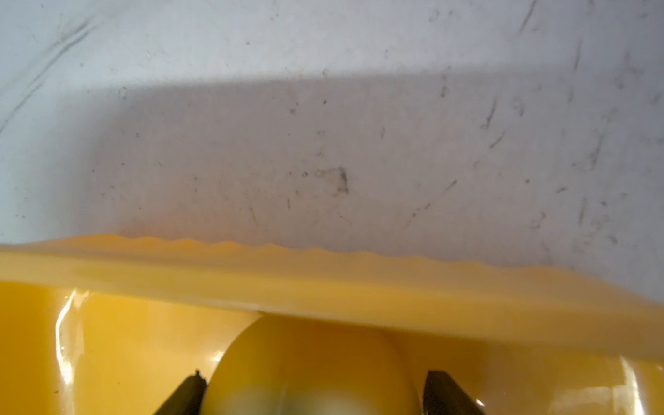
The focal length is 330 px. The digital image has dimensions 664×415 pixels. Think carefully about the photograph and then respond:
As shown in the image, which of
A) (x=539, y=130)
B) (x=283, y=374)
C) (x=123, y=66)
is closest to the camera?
(x=283, y=374)

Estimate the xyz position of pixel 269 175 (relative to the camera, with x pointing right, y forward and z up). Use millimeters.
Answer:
(-23, 115, 11)

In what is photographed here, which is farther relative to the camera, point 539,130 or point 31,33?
point 31,33

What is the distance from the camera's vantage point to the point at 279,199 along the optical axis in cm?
11.5

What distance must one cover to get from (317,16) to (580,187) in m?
0.093

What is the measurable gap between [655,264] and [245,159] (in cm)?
12.7

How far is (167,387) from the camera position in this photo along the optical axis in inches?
5.12

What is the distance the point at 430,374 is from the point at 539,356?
35mm

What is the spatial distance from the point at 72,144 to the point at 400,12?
0.135 metres

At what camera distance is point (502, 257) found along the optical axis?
0.104 meters

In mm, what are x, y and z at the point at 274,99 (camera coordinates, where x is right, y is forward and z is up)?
(-20, 111, 35)

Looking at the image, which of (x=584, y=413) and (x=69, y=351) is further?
(x=69, y=351)

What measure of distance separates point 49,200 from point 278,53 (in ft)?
0.380

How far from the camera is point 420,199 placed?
0.350ft

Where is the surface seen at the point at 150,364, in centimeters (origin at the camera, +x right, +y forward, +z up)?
(-7.6, 13.0, -6.1)

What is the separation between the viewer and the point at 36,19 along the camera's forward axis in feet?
0.410

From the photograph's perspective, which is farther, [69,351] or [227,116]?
[69,351]

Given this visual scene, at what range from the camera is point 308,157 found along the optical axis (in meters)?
0.111

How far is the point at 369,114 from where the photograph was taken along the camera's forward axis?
4.20 inches

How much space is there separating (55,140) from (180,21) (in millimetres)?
73

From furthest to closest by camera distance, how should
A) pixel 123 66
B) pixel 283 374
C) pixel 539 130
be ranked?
pixel 123 66 → pixel 539 130 → pixel 283 374

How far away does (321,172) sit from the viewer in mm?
111

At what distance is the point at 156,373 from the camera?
13.0 centimetres
